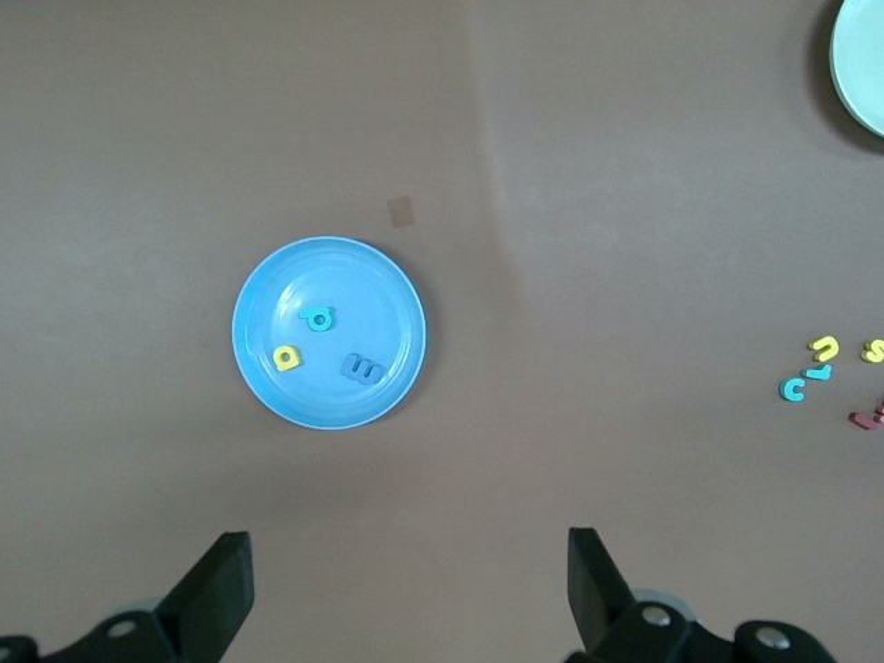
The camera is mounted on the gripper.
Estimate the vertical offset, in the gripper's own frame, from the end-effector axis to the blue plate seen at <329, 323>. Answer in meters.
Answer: 0.04 m up.
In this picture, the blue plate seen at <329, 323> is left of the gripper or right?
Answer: Left.
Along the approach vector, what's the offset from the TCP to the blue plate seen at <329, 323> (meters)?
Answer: 0.40 m.
